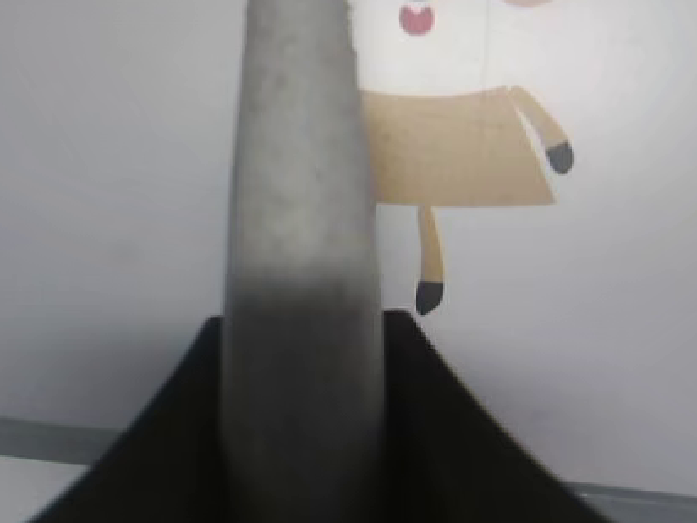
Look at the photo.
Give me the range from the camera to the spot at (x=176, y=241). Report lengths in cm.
18.0 centimeters
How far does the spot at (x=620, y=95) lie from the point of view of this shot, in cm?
16.9 centimeters
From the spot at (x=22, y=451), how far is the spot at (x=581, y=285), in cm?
12.6 centimeters
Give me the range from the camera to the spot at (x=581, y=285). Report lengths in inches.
6.7 inches
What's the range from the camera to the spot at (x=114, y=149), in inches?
7.1 inches
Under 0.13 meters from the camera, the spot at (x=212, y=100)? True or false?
false
